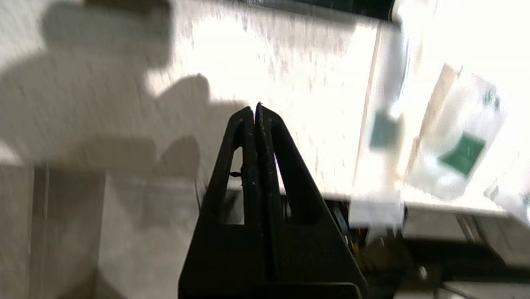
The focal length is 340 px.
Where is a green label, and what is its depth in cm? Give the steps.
Location: (460, 159)
Opposite edges: (453, 167), (472, 135)
Size in the image = sqrt((472 - 453)**2 + (167 - 135)**2) = 37 px
Physical size ~ 2.7 cm
Depth = focal length * physical size / size in the image = 340 * 2.7 / 37 = 24.8 cm
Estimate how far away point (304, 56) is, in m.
0.23
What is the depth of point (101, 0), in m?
0.20
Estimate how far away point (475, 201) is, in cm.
27.0
